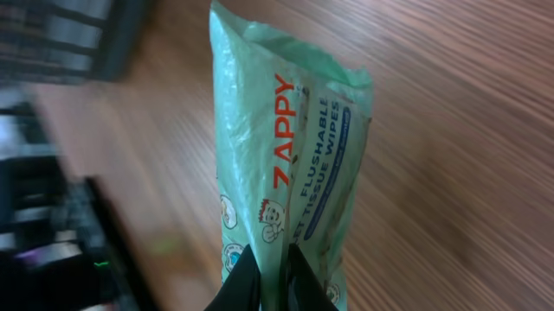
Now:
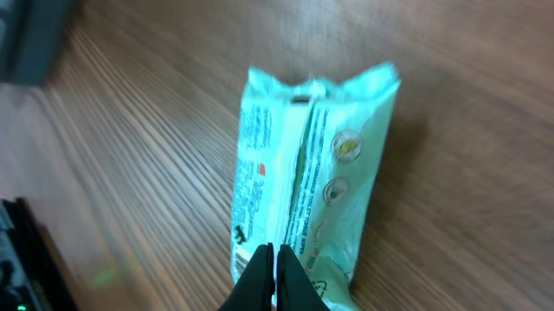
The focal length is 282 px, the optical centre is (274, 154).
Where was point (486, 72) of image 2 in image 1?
[504, 92]
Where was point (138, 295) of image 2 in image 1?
[196, 261]
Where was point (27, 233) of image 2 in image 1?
[102, 205]
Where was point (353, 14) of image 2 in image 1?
[394, 37]
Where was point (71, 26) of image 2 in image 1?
[145, 32]
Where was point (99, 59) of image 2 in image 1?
[169, 61]
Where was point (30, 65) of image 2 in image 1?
[110, 65]
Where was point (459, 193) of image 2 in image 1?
[474, 189]
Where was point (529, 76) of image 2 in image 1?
[540, 97]
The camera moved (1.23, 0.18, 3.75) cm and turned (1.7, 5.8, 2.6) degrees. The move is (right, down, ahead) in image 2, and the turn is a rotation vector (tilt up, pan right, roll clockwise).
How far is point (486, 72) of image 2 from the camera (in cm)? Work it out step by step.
In image 1: (504, 92)
Lens distortion: small
Without the rotation = (504, 92) rotated by (-1.7, -5.8, -2.6) degrees = (456, 96)
Parallax in x = 456 - 486 = -30 px
Pixels from centre = 456 - 274 = 182 px
Depth = (focal length * move right - pixels from centre * move ahead) / parallax = (282 * 1.23 - 182 * 3.75) / (-30) = (346.86 - 682.5) / (-30) = -335.64 / (-30) = 11.2 cm
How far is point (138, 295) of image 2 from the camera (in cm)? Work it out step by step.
In image 1: (196, 261)
Lens distortion: small
Without the rotation = (196, 261) rotated by (-1.7, -5.8, -2.6) degrees = (169, 279)
Parallax in x = 169 - 138 = 31 px
Pixels from centre = 169 - 274 = -105 px
Depth = (focal length * move right - pixels from centre * move ahead) / parallax = (282 * 1.23 - (-105) * 3.75) / 31 = (346.86 - (-393.75)) / 31 = 740.61 / 31 = 23.9 cm
